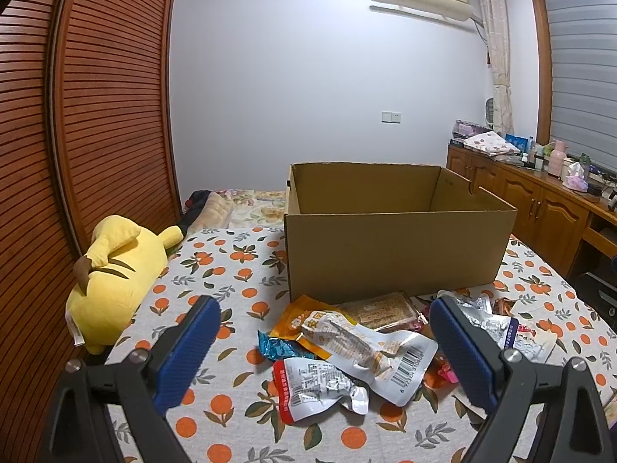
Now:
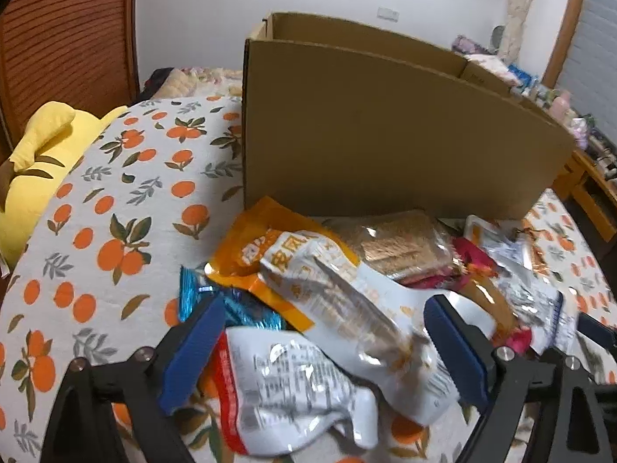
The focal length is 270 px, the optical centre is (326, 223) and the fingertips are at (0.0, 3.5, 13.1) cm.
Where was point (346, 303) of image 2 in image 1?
[347, 341]
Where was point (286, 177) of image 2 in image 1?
[313, 283]
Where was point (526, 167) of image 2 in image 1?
[483, 246]
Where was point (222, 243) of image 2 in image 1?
[279, 320]
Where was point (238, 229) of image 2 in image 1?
[288, 312]
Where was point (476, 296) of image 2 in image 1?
[430, 334]
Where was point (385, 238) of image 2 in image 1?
[373, 310]
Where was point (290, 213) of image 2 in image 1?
[318, 303]
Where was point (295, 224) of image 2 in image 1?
[320, 307]
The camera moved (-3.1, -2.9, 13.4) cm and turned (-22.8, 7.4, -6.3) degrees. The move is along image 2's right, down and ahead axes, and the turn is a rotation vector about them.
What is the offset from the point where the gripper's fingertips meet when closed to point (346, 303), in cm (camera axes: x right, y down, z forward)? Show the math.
Same point in image 1: (347, 341)
Lens distortion: too large to triangulate
Estimated depth ≈ 13.1 cm
Right of the camera = (x − centre x) × depth ÷ focal length = (346 − 326) × 13.1 ÷ 270 = 1.0 cm
Down from the camera = (y − centre y) × depth ÷ focal length = (303 − 223) × 13.1 ÷ 270 = 3.9 cm
From the fingertips = (right, down, depth) − fingertips = (1.0, 3.9, 13.1) − (0.0, 3.5, 13.1) = (1.0, 0.4, 0.0) cm
Between the fingers? yes
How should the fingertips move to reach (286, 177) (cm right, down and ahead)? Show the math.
Same point in image 1: (313, 283)
Lens distortion: small
With the camera's turn undone = (313, 283) rotated by (22.8, -7.4, 6.3) degrees = (277, 170)
Parallax in x = 277 − 286 = -9 px, too small to triangulate
Estimated depth ≈ 17.7 cm
Right of the camera = (x − centre x) × depth ÷ focal length = (286 − 326) × 17.7 ÷ 270 = -2.6 cm
Down from the camera = (y − centre y) × depth ÷ focal length = (177 − 223) × 17.7 ÷ 270 = -3.0 cm
From the fingertips = (right, down, depth) − fingertips = (-2.6, -3.0, 17.7) − (0.0, 3.5, 13.1) = (-2.6, -6.5, 4.6) cm
Between the fingers? no
